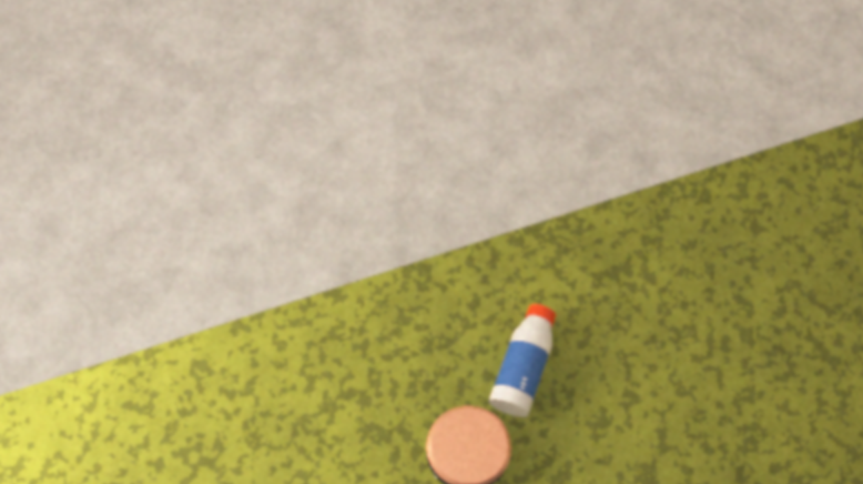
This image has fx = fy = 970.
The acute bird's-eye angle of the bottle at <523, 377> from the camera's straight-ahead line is 17°.
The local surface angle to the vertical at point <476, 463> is 90°.
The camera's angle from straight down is 25°.
